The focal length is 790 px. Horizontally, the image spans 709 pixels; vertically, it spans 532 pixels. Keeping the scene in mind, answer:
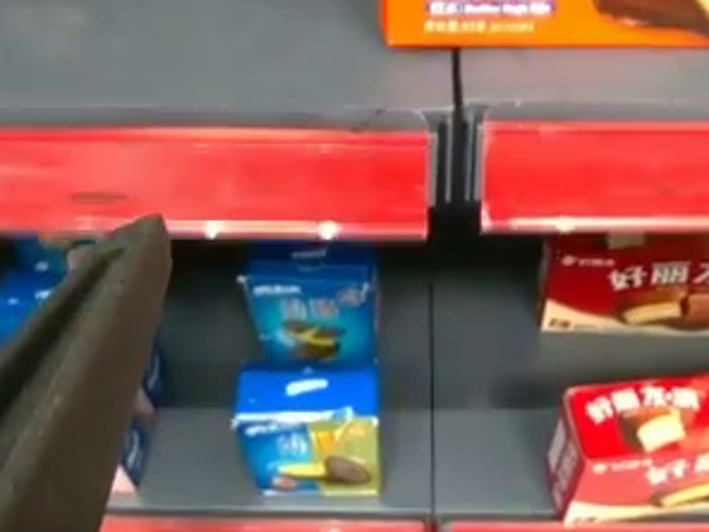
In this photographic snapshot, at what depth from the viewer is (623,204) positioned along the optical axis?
12.23 inches

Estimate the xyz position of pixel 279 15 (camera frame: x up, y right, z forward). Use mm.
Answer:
(111, -33, 348)

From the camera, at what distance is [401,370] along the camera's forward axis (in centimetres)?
69.9

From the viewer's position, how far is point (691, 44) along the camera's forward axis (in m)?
0.317

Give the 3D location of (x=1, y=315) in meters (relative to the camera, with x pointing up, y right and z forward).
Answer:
(-0.037, -0.265, 0.603)

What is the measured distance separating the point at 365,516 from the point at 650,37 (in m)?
0.438

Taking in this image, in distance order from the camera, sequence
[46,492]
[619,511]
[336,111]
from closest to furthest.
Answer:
1. [46,492]
2. [336,111]
3. [619,511]

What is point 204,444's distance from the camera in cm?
63.6

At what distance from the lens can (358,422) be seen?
21.40 inches

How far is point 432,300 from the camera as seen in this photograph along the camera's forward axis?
73.8cm

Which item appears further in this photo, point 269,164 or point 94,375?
point 269,164

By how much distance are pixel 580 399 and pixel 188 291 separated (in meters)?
0.365

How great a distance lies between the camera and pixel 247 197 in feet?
1.067

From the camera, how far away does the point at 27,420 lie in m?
0.088

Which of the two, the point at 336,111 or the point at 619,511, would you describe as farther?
the point at 619,511

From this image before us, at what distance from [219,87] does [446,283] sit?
1.513 ft

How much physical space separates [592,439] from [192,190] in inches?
13.88

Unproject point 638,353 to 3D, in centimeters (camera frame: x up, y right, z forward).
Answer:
(-7.9, 25.7, 68.9)

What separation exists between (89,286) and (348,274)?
493 millimetres

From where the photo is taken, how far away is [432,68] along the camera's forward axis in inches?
12.81

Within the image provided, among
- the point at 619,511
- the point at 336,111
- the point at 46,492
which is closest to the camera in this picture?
the point at 46,492

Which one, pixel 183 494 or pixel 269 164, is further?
pixel 183 494
